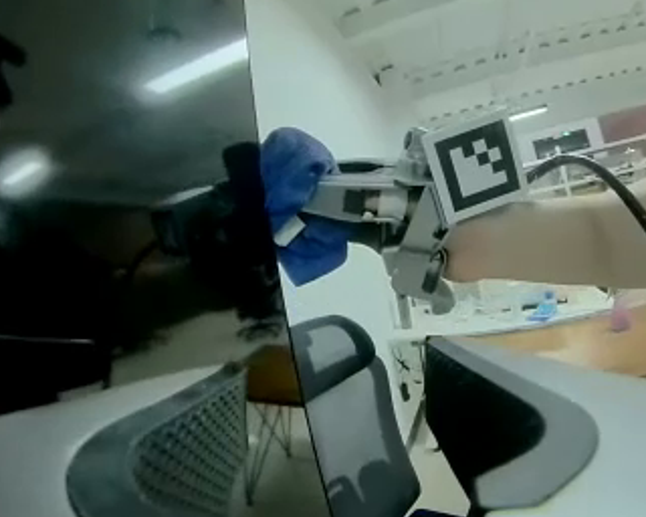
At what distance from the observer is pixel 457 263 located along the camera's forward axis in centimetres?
24.0

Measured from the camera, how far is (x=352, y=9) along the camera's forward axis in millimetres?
1753

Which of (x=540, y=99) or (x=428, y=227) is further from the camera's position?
(x=540, y=99)

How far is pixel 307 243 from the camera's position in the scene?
252mm

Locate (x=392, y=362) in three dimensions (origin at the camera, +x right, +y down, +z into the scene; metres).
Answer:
(0.393, 0.605, 1.740)

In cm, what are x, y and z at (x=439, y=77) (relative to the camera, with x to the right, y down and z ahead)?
(135.4, -205.8, 299.9)

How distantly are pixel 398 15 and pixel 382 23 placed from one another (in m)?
0.130

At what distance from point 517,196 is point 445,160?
59mm

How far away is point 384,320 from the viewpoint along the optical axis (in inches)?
69.47

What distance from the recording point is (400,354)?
171.6 cm

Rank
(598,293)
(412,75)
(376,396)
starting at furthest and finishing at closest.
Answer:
(412,75), (598,293), (376,396)

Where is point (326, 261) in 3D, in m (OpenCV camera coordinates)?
(0.003, 0.003, 0.262)

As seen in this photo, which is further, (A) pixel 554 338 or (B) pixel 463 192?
(A) pixel 554 338

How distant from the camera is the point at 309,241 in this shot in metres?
0.251

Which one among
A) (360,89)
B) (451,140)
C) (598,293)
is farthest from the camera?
(360,89)

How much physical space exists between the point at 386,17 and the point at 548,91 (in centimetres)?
362.2

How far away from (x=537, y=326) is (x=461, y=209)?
150.7cm

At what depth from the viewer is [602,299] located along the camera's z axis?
3.970ft

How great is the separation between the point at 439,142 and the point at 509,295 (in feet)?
5.552

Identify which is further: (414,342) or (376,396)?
(414,342)

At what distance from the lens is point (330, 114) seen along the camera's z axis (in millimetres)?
1524

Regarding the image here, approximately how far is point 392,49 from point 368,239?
2.853 meters

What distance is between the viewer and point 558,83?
10.893ft
